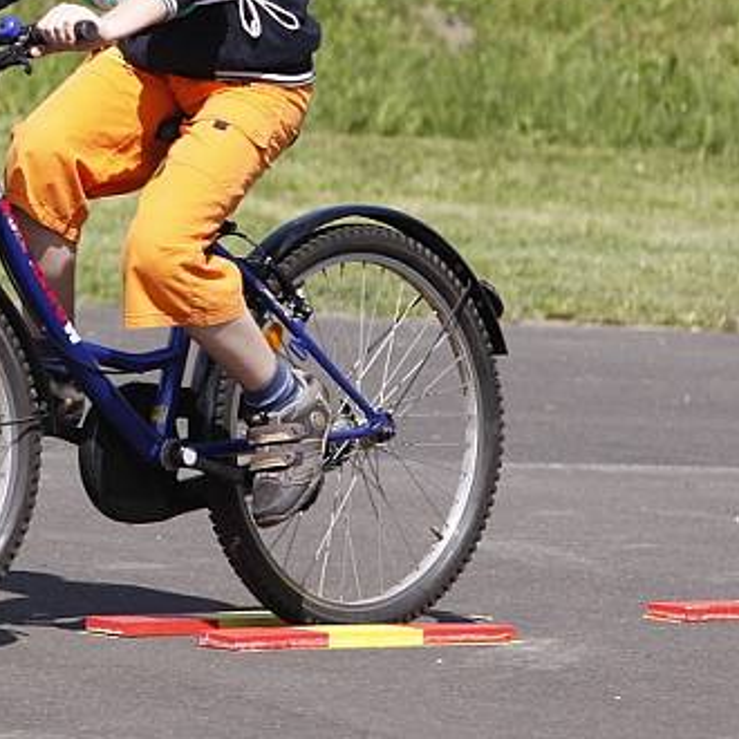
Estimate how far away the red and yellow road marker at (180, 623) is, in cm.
1448.4
